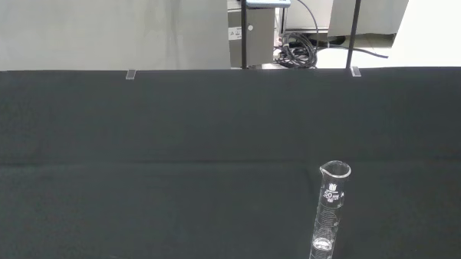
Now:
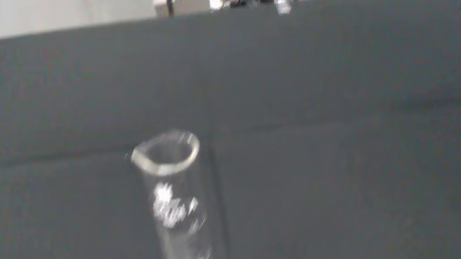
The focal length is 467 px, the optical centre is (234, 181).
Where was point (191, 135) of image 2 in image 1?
[294, 156]
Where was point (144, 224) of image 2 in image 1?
[268, 209]
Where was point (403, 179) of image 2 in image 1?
[437, 203]
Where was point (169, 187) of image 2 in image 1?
[336, 185]
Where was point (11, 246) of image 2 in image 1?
[187, 211]
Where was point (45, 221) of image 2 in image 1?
[205, 200]
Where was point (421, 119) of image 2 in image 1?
[454, 165]
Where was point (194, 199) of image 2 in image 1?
[343, 192]
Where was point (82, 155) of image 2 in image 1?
[222, 161]
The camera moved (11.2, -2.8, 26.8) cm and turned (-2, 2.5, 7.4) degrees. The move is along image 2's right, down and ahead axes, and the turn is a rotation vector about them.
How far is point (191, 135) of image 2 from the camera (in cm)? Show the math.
Same point in image 1: (294, 156)
Lens distortion: small
With the camera's turn undone = (294, 156) rotated by (2, -2.5, -7.4) degrees = (269, 134)
Disparity in x = 269 - 191 = 78 px
Pixels from centre = 269 - 234 = 35 px
Depth = (focal length × move right - pixels from centre × move ahead) / disparity = (467 × 11.2 - 35 × 26.8) / 78 = (5230.4 - 938) / 78 = 4292.4 / 78 = 55.0 cm
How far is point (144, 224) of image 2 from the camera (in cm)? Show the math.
Same point in image 1: (268, 209)
Lens distortion: small
With the camera's turn undone = (268, 209) rotated by (2, -2.5, -7.4) degrees = (250, 189)
Disparity in x = 250 - 144 = 106 px
Pixels from centre = 250 - 234 = 16 px
Depth = (focal length × move right - pixels from centre × move ahead) / disparity = (467 × 11.2 - 16 × 26.8) / 106 = (5230.4 - 428.8) / 106 = 4801.6 / 106 = 45.3 cm
